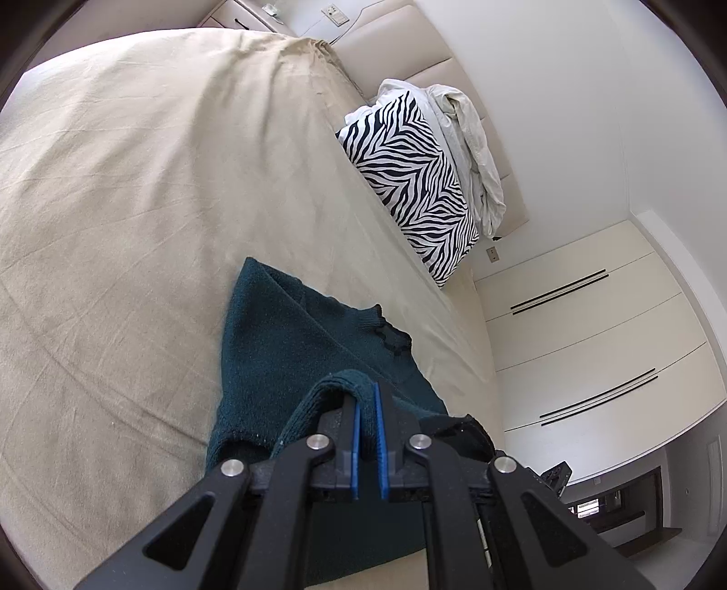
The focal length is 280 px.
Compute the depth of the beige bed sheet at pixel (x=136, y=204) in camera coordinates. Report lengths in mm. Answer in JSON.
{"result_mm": 146}

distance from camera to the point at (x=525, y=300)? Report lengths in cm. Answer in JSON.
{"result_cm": 214}

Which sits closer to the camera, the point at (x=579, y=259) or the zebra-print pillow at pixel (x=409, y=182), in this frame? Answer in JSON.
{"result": "zebra-print pillow at pixel (x=409, y=182)"}

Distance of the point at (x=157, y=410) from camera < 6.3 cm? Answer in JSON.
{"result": false}

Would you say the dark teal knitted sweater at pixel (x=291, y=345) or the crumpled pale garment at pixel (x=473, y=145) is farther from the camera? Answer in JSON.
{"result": "crumpled pale garment"}

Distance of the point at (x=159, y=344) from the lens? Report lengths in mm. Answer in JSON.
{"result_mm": 145}

